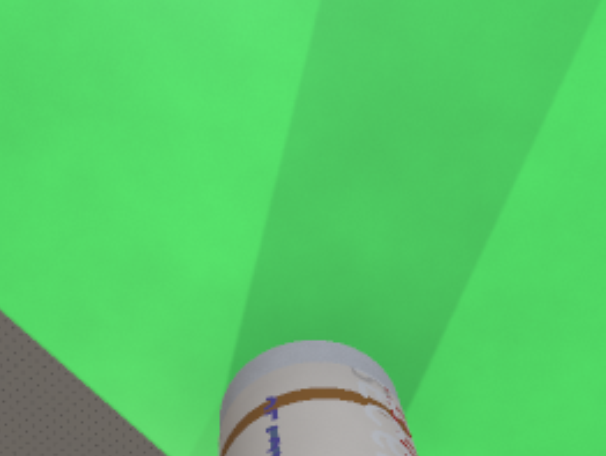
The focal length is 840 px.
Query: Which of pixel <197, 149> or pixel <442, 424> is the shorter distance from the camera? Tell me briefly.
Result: Of pixel <197, 149> and pixel <442, 424>, the camera is closer to pixel <197, 149>.
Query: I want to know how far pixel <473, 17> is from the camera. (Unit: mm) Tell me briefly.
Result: The distance from the camera to pixel <473, 17> is 256 millimeters.
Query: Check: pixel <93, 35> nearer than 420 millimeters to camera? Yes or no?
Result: yes
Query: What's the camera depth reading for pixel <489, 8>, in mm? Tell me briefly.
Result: From the viewpoint of this photo, pixel <489, 8> is 255 millimeters away.
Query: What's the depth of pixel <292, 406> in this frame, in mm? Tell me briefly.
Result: Seen from the camera, pixel <292, 406> lies at a depth of 254 millimeters.
